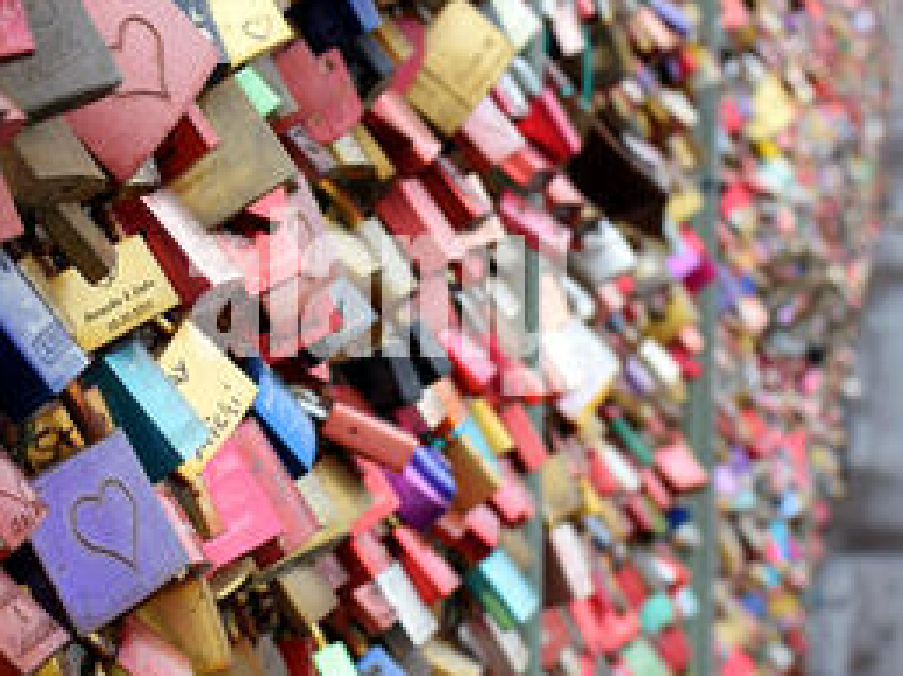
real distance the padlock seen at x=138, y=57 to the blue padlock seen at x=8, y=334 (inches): 3.6
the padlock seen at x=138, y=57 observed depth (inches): 28.0
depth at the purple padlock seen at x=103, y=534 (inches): 27.6
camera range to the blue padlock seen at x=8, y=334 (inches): 26.1
